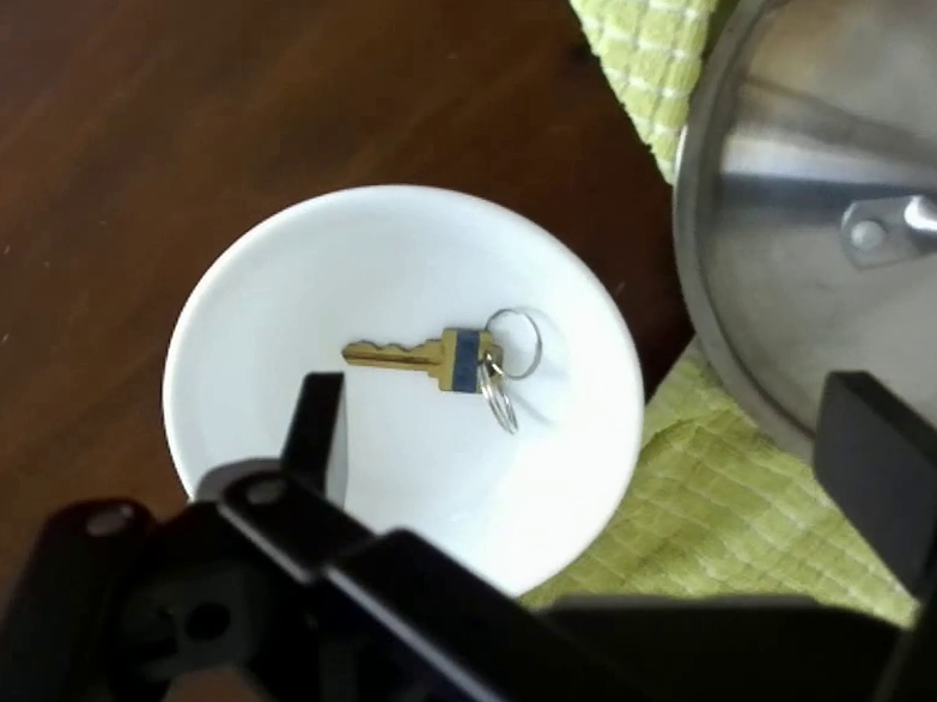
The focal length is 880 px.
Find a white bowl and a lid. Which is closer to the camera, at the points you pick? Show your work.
White bowl: pixel (384, 263), depth: about 25.7 cm
Lid: pixel (926, 200), depth: about 23.0 cm
Comparison: 23.0 < 25.7
Closer to the camera: lid
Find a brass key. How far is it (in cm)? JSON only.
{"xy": [448, 355], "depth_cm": 26.6}
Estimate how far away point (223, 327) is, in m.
0.243
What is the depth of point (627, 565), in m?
0.288
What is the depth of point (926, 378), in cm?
25.1
